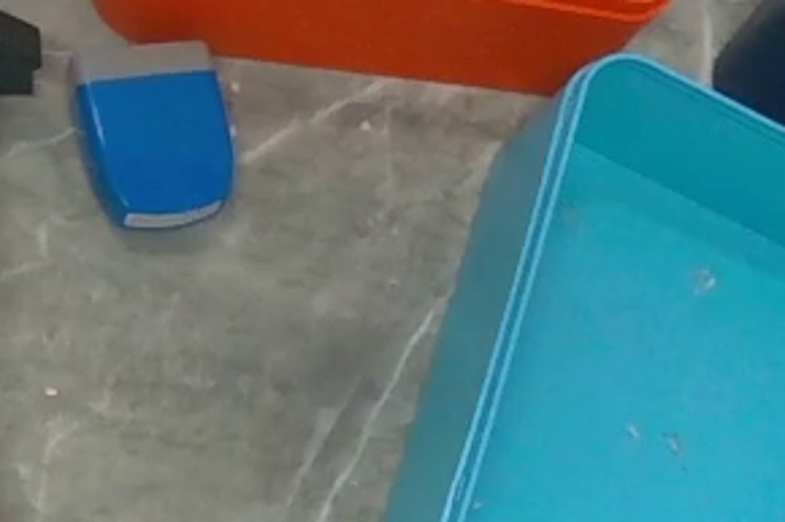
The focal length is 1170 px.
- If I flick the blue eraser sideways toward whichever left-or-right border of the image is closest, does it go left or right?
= left
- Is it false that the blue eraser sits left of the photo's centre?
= no
